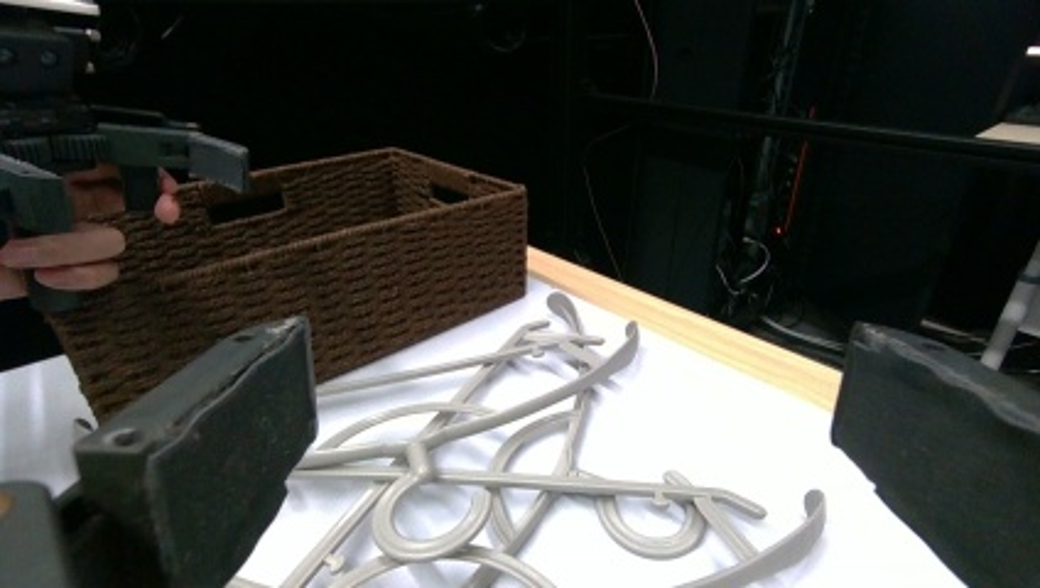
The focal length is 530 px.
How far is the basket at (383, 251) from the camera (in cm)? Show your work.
Physical span: about 37.0 cm
Edges: (50, 318), (526, 233)
Apparent span = sqrt((526 - 50)^2 + (318 - 233)^2) = 484 px
Depth = focal length * physical span / apparent span = 530 * 37.0 / 484 = 40.5 cm
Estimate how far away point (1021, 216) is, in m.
1.201
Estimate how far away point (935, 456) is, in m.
0.069
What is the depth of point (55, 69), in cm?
28.0
